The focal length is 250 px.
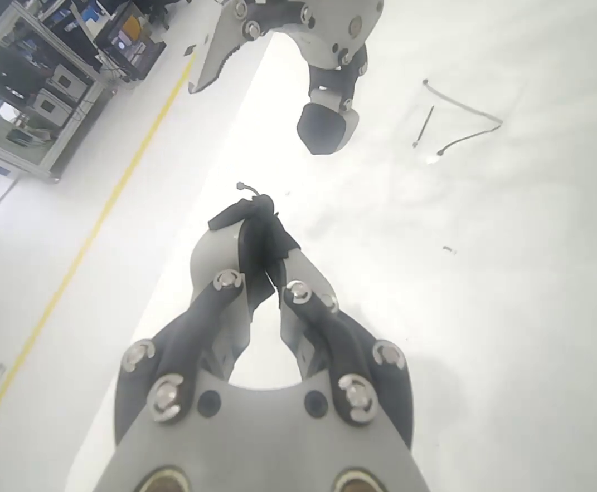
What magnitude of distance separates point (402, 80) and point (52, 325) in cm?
233.6

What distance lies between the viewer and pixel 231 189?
1.392ft

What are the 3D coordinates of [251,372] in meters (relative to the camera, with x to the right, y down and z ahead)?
(-0.060, 0.151, 0.309)

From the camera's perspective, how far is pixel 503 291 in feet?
0.84

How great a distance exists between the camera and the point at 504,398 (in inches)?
9.19

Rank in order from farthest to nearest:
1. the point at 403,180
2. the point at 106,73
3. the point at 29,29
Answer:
the point at 106,73 > the point at 29,29 > the point at 403,180

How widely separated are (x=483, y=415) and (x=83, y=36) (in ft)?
11.47

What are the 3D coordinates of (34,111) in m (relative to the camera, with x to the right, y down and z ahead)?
(-2.395, -1.226, 1.865)

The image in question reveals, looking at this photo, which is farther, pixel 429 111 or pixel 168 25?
pixel 168 25

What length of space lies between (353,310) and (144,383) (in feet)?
0.82

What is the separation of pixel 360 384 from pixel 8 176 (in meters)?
4.62

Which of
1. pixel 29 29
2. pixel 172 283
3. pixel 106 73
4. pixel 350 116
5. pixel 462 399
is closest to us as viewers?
pixel 350 116

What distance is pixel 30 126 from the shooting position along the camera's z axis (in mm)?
2001

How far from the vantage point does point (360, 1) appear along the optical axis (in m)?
0.15

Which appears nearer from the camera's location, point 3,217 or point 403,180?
point 403,180

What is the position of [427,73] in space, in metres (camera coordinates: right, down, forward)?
(0.177, -0.244, 0.357)

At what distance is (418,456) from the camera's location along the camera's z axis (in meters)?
0.24

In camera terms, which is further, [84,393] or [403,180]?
[84,393]

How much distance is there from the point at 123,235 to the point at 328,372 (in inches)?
75.94

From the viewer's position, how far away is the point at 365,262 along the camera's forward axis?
0.30 meters

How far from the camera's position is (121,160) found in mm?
1897

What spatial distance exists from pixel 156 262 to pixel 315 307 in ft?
4.99

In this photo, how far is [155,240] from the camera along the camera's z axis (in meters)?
1.42
